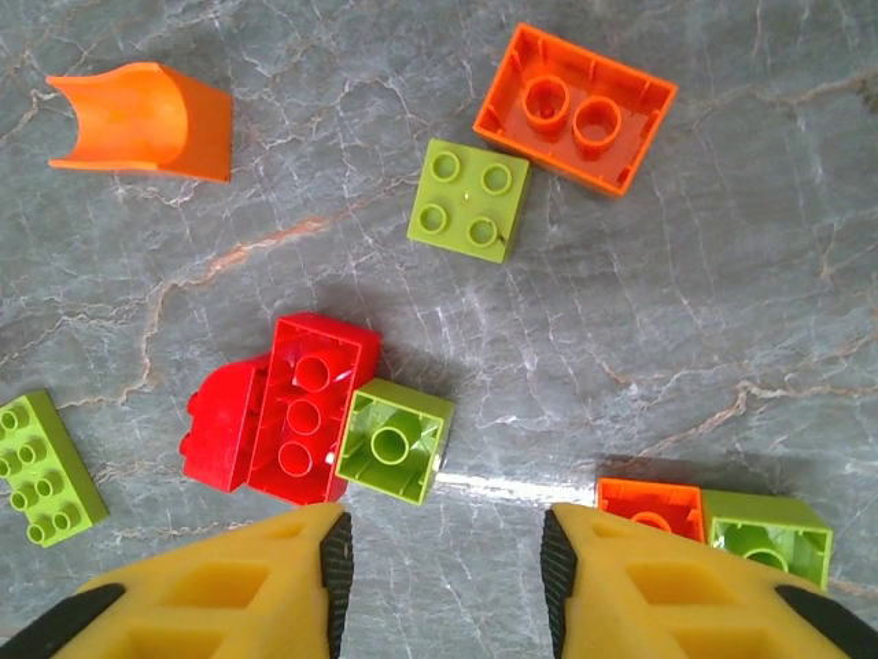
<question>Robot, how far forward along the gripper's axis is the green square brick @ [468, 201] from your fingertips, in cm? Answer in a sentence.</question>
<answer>The approach depth from the fingertips to the green square brick @ [468, 201] is about 9.5 cm.</answer>
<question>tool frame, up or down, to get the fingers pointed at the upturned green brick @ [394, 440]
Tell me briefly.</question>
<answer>Shift down.</answer>
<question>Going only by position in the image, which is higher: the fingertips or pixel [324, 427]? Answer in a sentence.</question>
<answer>Pixel [324, 427] is higher in the image.</answer>
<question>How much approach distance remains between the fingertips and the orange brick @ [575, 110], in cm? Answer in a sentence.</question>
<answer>The orange brick @ [575, 110] lies ahead of the gripper tips, along the gripper axis, by 10.0 cm.</answer>
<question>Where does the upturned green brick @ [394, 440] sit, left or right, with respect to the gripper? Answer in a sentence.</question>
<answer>Relative to the gripper, the upturned green brick @ [394, 440] is on the left.</answer>
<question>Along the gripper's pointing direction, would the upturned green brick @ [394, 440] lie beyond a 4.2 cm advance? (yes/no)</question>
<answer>yes</answer>
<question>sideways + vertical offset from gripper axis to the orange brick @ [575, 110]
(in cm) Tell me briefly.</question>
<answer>Shift 3.8 cm right and 6.0 cm up.</answer>
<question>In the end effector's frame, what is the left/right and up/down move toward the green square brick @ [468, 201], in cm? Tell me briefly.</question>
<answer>You'd move 0.7 cm right and 3.5 cm up.</answer>
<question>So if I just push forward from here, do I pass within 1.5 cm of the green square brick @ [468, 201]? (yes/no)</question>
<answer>no</answer>
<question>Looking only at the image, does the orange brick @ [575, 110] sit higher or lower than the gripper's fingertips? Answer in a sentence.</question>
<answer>The orange brick @ [575, 110] is higher in the image.</answer>
